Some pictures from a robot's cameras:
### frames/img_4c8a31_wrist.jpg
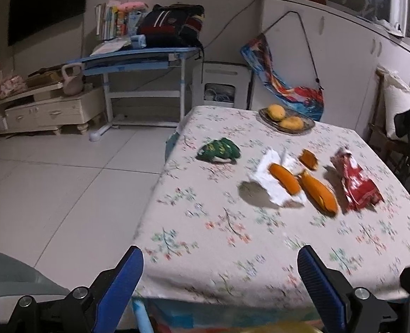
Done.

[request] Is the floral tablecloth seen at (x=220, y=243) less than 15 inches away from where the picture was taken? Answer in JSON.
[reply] {"estimate": true}
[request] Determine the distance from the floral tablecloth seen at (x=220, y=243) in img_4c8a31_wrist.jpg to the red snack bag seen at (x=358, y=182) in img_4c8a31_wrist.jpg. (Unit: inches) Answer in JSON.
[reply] {"estimate_in": 10.7}
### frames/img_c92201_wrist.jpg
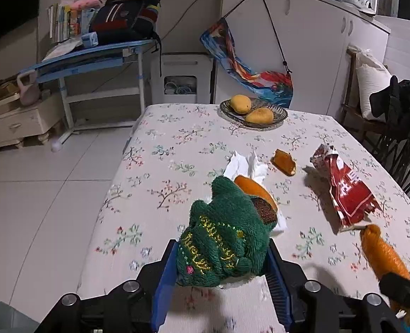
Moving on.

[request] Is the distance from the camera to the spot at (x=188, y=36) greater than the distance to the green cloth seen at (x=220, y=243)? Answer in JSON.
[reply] {"estimate": true}
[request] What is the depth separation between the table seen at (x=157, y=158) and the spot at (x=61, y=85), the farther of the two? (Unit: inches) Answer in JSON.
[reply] {"estimate_in": 33.4}
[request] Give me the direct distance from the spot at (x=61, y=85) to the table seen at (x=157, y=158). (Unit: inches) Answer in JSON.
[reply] {"estimate_in": 53.9}
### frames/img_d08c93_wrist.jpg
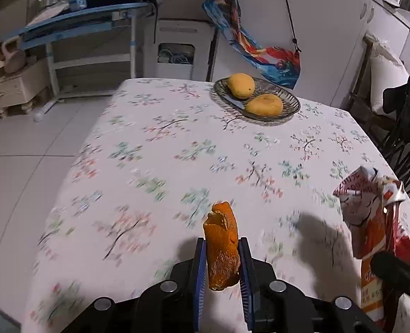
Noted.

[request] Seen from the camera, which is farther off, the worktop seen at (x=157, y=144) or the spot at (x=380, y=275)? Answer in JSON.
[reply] {"estimate": "worktop seen at (x=157, y=144)"}
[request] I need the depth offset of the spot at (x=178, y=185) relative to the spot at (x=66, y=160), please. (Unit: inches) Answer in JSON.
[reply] {"estimate_in": -23.7}
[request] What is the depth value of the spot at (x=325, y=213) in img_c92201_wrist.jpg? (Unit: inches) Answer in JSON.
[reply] {"estimate_in": 9.6}
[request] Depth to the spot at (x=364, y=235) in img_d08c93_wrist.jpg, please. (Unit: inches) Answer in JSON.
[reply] {"estimate_in": 4.8}
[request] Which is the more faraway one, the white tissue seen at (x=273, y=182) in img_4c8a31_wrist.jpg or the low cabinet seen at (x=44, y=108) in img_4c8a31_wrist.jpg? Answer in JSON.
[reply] {"estimate": "low cabinet"}
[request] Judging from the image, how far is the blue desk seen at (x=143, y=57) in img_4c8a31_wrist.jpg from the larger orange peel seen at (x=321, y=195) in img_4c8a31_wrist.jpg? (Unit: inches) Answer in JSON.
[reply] {"estimate_in": 45.0}
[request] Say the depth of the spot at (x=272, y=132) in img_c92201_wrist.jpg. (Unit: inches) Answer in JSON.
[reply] {"estimate_in": 16.8}
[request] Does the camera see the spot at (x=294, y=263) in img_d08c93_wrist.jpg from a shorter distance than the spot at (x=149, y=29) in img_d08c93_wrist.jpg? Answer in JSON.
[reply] {"estimate": true}
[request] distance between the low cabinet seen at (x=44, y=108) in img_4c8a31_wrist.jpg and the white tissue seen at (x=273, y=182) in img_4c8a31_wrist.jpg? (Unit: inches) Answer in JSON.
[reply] {"estimate_in": 72.1}
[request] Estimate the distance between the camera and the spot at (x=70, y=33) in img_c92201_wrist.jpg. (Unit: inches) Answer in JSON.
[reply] {"estimate_in": 41.2}
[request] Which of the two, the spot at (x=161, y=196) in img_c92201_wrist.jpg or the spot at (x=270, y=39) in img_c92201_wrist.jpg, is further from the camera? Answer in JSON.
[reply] {"estimate": "spot at (x=270, y=39) in img_c92201_wrist.jpg"}
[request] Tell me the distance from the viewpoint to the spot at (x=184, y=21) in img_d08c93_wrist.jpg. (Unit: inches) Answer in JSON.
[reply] {"estimate_in": 36.6}
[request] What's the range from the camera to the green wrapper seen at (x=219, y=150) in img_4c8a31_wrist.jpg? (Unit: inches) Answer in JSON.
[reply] {"estimate_in": 14.1}
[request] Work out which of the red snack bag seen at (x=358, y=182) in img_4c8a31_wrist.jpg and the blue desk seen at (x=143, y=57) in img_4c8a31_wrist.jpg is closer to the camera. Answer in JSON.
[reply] {"estimate": "red snack bag"}
